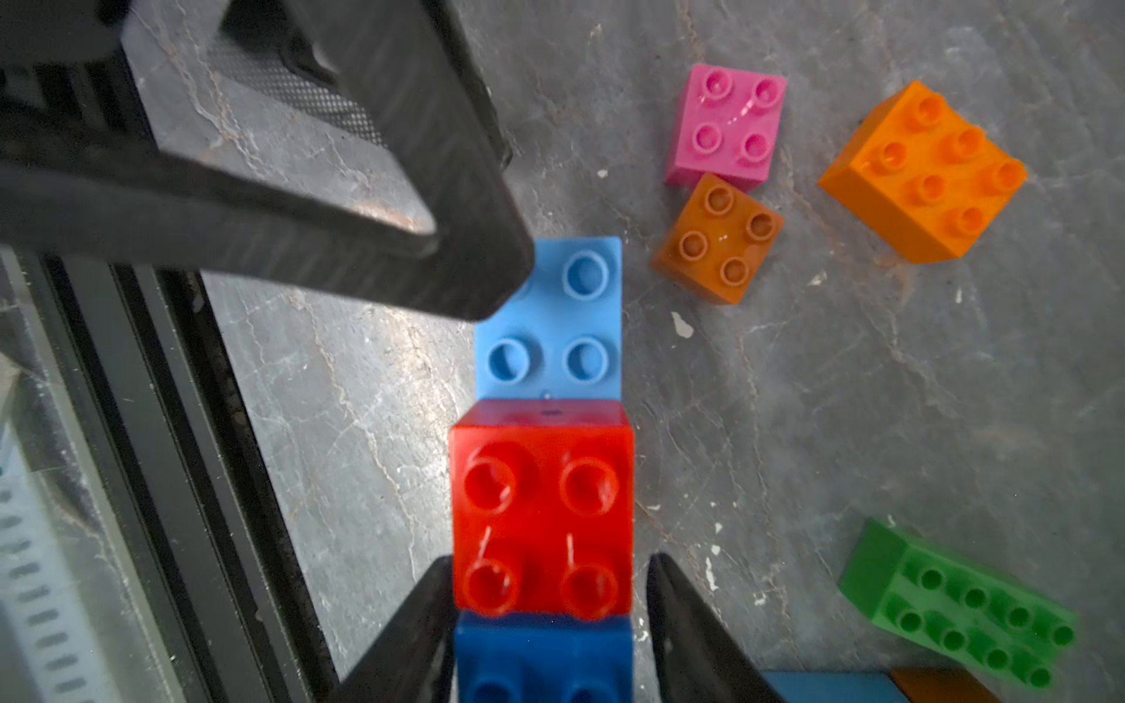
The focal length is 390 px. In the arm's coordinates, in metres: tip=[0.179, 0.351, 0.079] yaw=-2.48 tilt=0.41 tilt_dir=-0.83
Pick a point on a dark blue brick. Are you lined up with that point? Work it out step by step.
Dark blue brick: pixel (542, 658)
Going straight down, the gripper lands at: (554, 575)
Offset right in the picture: about -0.002 m
Offset up in the picture: about -0.001 m
Picture right, in the arm's axes = (cos(yaw), sin(yaw)) = (cos(-2.48), sin(-2.48)) = (-0.789, -0.614)
Picture up, in the arm's axes = (-sin(yaw), cos(yaw)) = (0.614, -0.789)
Move = offset right * picture right + offset up * picture up = -0.002 * (-0.789, -0.614) + (-0.001) * (0.614, -0.789) = (0.001, 0.002) m
New position = tip + move = (0.179, 0.351) + (0.001, 0.002) = (0.180, 0.353) m
Distance to move = sqrt(0.001^2 + 0.002^2) = 0.002 m
Lined up (within 0.02 m)? 0.002 < 0.02, so yes
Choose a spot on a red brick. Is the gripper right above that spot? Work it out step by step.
Red brick: pixel (542, 505)
Going straight down, the gripper lands at: (554, 575)
Offset right in the picture: about -0.002 m
Offset up in the picture: about 0.025 m
Picture right, in the arm's axes = (cos(yaw), sin(yaw)) = (cos(-2.48), sin(-2.48)) = (-0.789, -0.614)
Picture up, in the arm's axes = (-sin(yaw), cos(yaw)) = (0.614, -0.789)
Move = offset right * picture right + offset up * picture up = -0.002 * (-0.789, -0.614) + 0.025 * (0.614, -0.789) = (0.017, -0.018) m
New position = tip + move = (0.179, 0.351) + (0.017, -0.018) = (0.196, 0.333) m
Distance to move = sqrt(0.017^2 + (-0.018)^2) = 0.025 m
Lined up (within 0.02 m)? 0.025 >= 0.02, so no
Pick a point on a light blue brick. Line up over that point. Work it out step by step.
Light blue brick: pixel (548, 323)
Going straight down, the gripper lands at: (554, 575)
Offset right in the picture: about -0.002 m
Offset up in the picture: about 0.056 m
Picture right, in the arm's axes = (cos(yaw), sin(yaw)) = (cos(-2.48), sin(-2.48)) = (-0.789, -0.614)
Picture up, in the arm's axes = (-sin(yaw), cos(yaw)) = (0.614, -0.789)
Move = offset right * picture right + offset up * picture up = -0.002 * (-0.789, -0.614) + 0.056 * (0.614, -0.789) = (0.036, -0.043) m
New position = tip + move = (0.179, 0.351) + (0.036, -0.043) = (0.215, 0.308) m
Distance to move = sqrt(0.036^2 + (-0.043)^2) = 0.056 m
Already lined up (within 0.02 m)? 0.056 >= 0.02, so no
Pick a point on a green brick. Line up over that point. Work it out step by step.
Green brick: pixel (955, 608)
Going straight down, the gripper lands at: (554, 575)
Offset right in the picture: about 0.143 m
Offset up in the picture: about -0.036 m
Picture right, in the arm's axes = (cos(yaw), sin(yaw)) = (cos(-2.48), sin(-2.48)) = (-0.789, -0.614)
Picture up, in the arm's axes = (-sin(yaw), cos(yaw)) = (0.614, -0.789)
Move = offset right * picture right + offset up * picture up = 0.143 * (-0.789, -0.614) + (-0.036) * (0.614, -0.789) = (-0.135, -0.059) m
New position = tip + move = (0.179, 0.351) + (-0.135, -0.059) = (0.044, 0.292) m
Distance to move = sqrt((-0.135)^2 + (-0.059)^2) = 0.147 m
Already lined up (within 0.02 m)? 0.147 >= 0.02, so no
